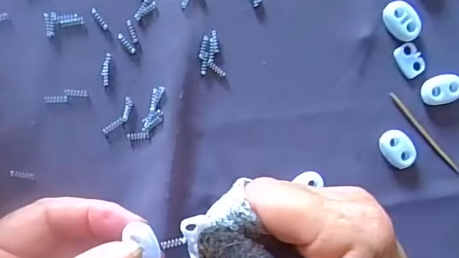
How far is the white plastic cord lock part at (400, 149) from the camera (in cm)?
24.7
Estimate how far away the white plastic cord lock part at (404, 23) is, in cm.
24.0
